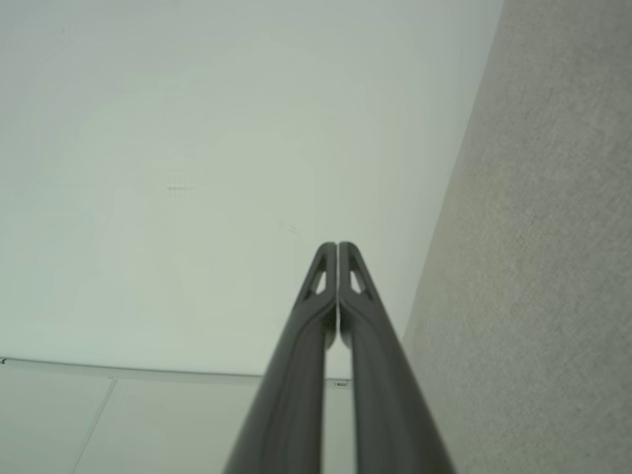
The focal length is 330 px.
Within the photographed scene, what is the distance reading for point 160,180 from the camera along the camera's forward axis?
0.664 metres

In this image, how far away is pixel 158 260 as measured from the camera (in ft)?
2.432

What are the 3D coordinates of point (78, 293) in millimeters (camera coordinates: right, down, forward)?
(-612, 146, 849)

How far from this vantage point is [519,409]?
8.64 inches

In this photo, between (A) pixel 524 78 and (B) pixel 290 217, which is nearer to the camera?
(A) pixel 524 78

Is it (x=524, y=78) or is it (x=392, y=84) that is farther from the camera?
(x=392, y=84)

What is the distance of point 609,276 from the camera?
0.153 metres

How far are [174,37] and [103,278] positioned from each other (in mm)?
577

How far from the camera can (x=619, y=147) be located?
149mm

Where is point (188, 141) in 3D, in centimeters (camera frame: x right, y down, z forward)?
(-24.2, -18.2, 62.4)

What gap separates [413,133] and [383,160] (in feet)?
0.237

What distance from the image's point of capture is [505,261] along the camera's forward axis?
24.8 centimetres

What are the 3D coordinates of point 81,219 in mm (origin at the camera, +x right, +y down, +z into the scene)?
(-490, -37, 691)

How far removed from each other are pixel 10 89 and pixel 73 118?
0.111 metres

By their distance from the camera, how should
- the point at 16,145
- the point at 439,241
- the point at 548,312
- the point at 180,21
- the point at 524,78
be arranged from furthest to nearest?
the point at 16,145
the point at 180,21
the point at 439,241
the point at 524,78
the point at 548,312

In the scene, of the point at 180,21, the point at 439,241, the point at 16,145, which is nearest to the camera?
the point at 439,241

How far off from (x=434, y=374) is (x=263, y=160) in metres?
0.474

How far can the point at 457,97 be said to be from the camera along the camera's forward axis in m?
0.542

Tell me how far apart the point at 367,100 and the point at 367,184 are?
0.162 m

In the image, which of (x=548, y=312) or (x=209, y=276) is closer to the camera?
(x=548, y=312)

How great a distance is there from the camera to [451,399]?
33.6 cm

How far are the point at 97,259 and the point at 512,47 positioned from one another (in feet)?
2.835

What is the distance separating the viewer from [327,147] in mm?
613
